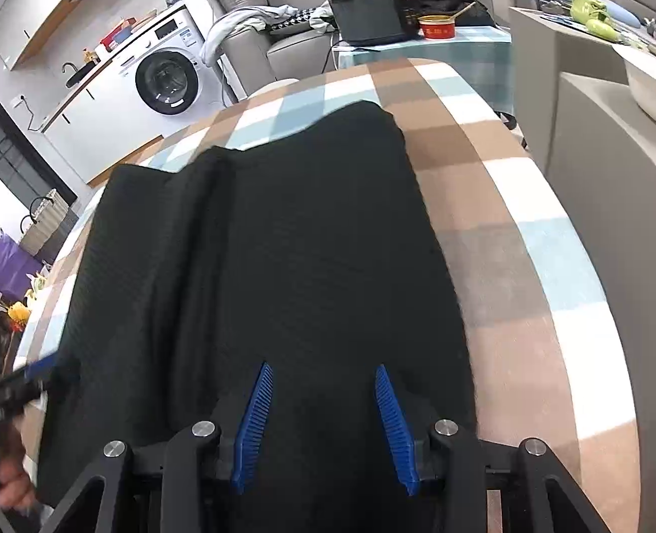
- the spot at (x=131, y=505) depth estimate: 4.3 centimeters
- the spot at (x=348, y=44) / the spot at (x=452, y=123) distance: 95.4 centimeters
- depth reading for the spot at (x=348, y=44): 92.2 centimeters
- deeper object, the spot at (x=342, y=387) vs the spot at (x=513, y=249): The spot at (x=513, y=249)
- the spot at (x=227, y=325) camera depth: 15.3 centimeters
- the spot at (x=186, y=163) depth from viewpoint: 39.7 centimeters
